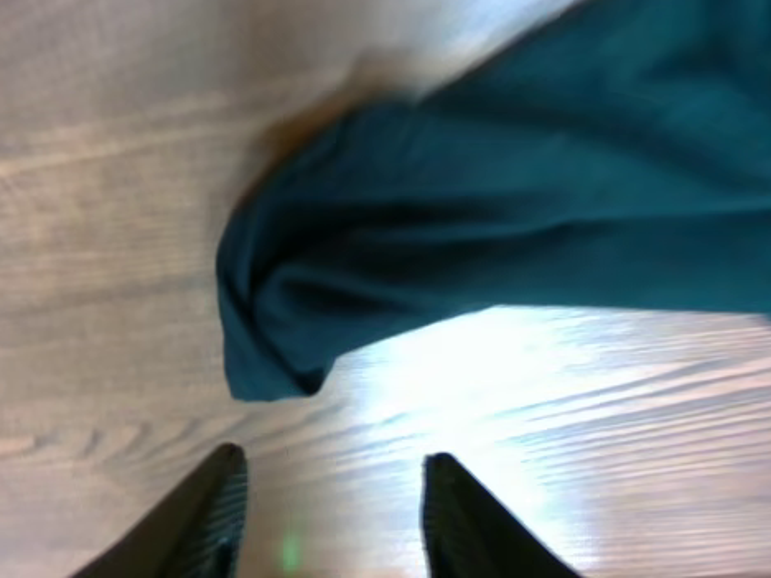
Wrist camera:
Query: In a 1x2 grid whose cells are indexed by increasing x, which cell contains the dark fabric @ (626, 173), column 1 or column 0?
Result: Column 1
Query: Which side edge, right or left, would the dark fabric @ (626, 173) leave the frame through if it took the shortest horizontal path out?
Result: Right
